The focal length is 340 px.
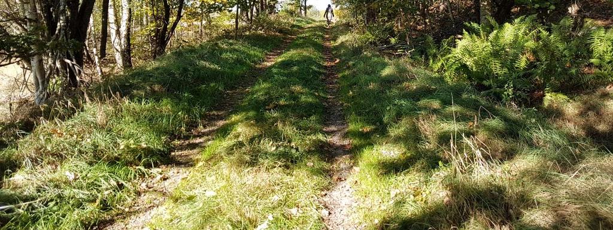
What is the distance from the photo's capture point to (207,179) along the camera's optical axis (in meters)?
3.72

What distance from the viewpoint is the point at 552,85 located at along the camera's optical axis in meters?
6.31

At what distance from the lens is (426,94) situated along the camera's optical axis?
19.5ft

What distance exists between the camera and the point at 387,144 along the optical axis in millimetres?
4441

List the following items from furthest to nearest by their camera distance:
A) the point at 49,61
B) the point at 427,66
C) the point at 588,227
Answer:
1. the point at 427,66
2. the point at 49,61
3. the point at 588,227

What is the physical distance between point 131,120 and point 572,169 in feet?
17.3

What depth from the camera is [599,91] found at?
6219 mm

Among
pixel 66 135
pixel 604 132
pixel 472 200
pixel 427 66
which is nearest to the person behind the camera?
pixel 472 200

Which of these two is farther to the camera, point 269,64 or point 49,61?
point 269,64

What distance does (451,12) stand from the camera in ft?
38.1

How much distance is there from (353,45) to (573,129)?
25.6 ft

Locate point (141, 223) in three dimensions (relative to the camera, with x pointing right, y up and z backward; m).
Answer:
(-1.57, -1.03, -3.22)

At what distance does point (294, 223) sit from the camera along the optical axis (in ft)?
10.2

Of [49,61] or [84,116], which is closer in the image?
[84,116]

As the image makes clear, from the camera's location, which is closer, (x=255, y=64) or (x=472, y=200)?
(x=472, y=200)

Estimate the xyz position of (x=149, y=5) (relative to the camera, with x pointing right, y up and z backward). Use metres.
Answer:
(-5.30, 3.68, -11.37)

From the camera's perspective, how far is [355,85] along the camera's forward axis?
739 cm

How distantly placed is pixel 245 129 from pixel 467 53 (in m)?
5.09

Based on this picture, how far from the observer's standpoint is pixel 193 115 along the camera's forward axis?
5.56 meters

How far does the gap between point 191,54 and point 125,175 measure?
591 centimetres

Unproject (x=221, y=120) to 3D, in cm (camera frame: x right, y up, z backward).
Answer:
(-143, -9, -569)

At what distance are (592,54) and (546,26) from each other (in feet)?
4.95

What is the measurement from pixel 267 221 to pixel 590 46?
286 inches
